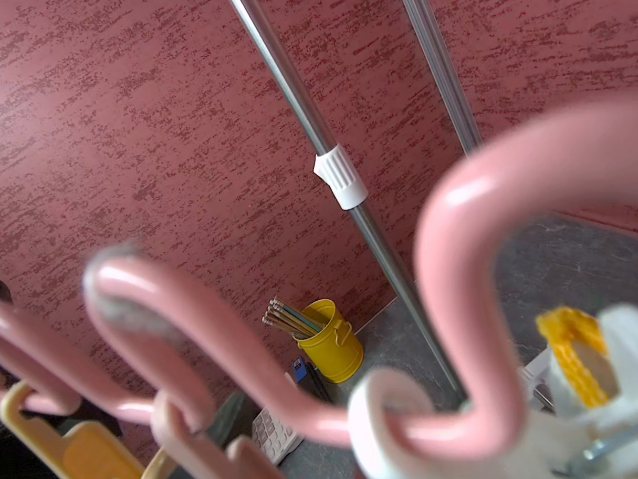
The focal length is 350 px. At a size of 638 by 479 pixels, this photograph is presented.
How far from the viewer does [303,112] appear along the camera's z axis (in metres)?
0.28

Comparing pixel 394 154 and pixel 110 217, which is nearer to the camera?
pixel 110 217

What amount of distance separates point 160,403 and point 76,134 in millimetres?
646

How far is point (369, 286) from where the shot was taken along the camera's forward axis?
82.0 cm

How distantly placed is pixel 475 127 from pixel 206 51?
1.887ft

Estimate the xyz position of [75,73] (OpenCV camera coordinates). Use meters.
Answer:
(-0.374, -0.242, 0.565)

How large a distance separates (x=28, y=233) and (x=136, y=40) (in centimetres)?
33.6

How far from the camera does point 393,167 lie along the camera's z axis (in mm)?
760

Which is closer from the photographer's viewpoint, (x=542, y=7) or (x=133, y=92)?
(x=542, y=7)

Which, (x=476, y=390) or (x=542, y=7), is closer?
(x=476, y=390)

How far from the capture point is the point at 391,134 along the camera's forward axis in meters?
0.74

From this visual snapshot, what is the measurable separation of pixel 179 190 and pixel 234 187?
94 millimetres

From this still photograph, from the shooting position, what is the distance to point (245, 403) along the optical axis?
0.09 metres

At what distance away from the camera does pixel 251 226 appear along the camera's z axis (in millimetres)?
706

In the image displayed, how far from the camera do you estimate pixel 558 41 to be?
0.47 meters

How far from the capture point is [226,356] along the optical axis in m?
0.07

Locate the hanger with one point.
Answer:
(456, 273)

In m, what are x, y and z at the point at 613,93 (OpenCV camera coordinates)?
(0.415, -0.192, 0.450)
